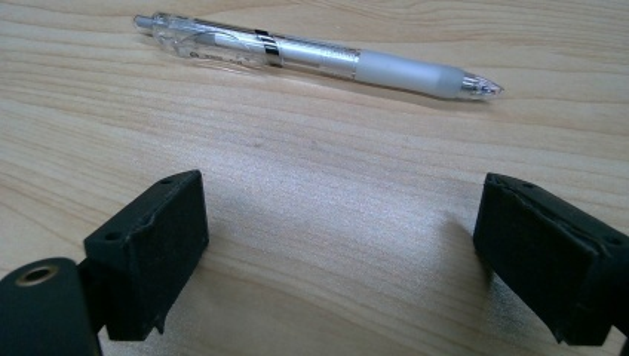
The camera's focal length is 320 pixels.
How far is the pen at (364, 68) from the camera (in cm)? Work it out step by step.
True size ≈ 14.7 cm
Edges: (138, 29), (499, 92)
Size in pixels = √((499 - 138)² + (92 - 29)²) = 366 px
Depth = focal length × true size / size in pixels = 320 × 14.7 / 366 = 12.9 cm
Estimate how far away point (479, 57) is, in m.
0.135
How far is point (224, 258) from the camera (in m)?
0.097
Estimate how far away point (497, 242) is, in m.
0.081
